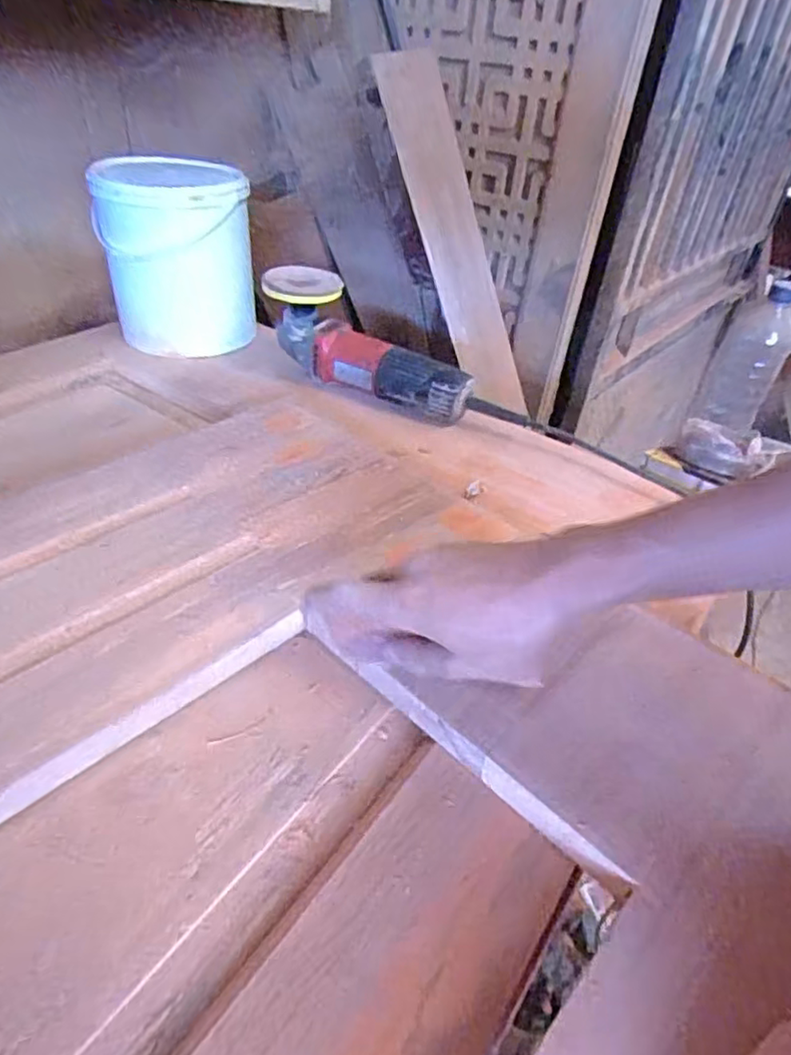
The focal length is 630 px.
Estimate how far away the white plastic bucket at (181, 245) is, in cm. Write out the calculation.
Endpoints: (171, 156), (171, 358)
True size ≈ 25.5 cm
Size in pixels = 358 − 156 = 202 px
Distance from the camera = focal length × true size ÷ size in pixels = 630 × 25.5 ÷ 202 = 79.5 cm
